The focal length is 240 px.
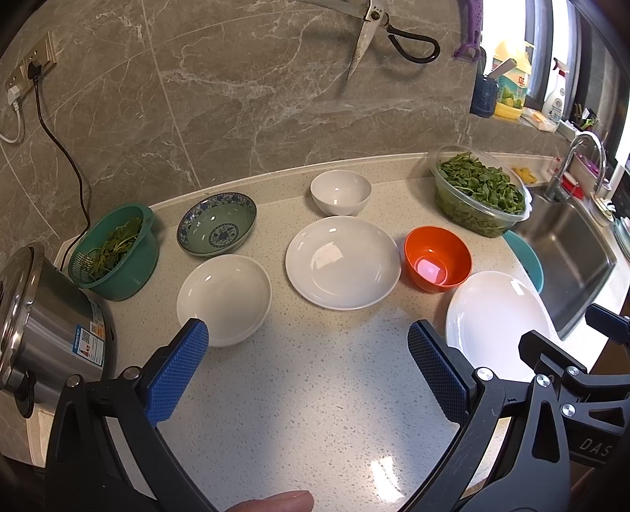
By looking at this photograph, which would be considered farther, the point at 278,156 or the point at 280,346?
the point at 278,156

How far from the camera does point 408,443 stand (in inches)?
8.09

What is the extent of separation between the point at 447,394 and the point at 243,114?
419mm

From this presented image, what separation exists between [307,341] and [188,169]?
1.213ft

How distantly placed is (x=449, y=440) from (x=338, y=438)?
5.72 inches

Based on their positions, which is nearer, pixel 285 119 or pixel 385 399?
pixel 385 399

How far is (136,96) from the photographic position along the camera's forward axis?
260mm

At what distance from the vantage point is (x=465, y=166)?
1.362 feet

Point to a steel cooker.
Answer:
[39,327]

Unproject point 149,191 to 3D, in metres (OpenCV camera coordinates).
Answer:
(-0.328, -0.130, 0.414)

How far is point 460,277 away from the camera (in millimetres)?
304

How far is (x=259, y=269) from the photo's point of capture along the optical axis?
1.193ft

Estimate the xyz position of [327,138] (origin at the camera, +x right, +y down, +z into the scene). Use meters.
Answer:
(0.034, -0.208, 0.400)

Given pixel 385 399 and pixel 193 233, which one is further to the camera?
pixel 193 233

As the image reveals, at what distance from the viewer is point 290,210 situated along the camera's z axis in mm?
463

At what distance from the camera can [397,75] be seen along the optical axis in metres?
0.307

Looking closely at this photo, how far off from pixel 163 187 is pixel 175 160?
0.069 metres

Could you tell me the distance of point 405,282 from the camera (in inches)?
13.66
